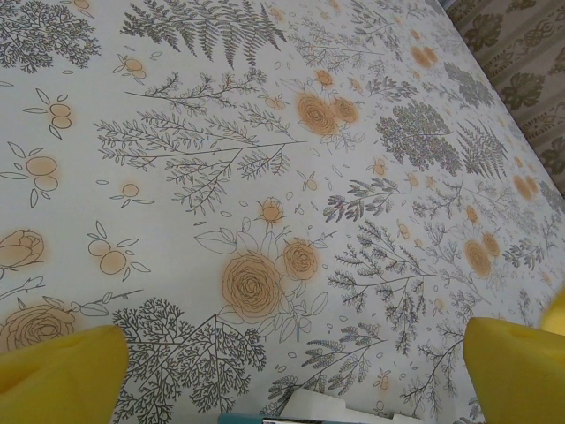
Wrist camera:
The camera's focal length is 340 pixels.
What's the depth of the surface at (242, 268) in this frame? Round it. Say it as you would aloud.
twenty-one centimetres
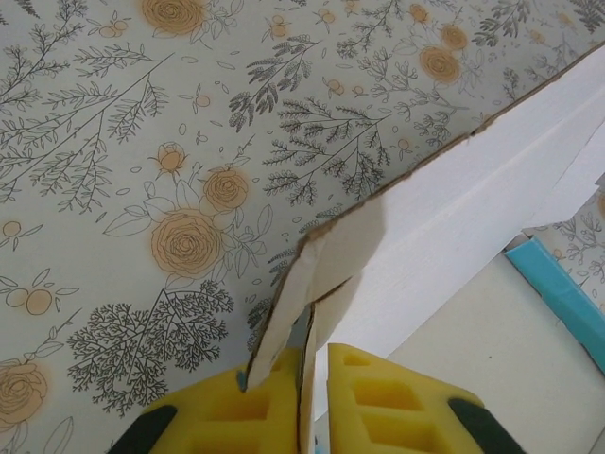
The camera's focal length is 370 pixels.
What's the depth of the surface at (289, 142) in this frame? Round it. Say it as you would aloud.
twenty-five centimetres
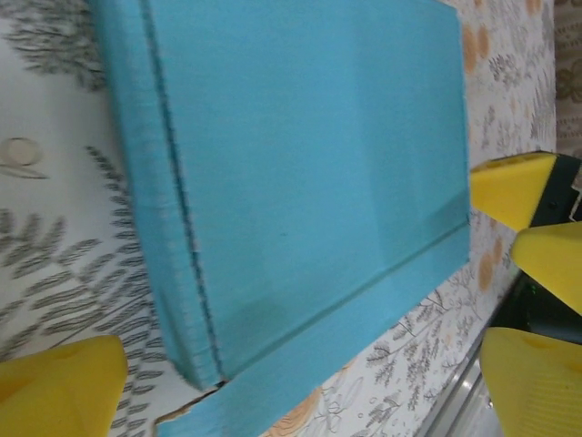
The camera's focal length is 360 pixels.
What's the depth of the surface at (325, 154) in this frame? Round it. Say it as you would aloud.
thirteen centimetres
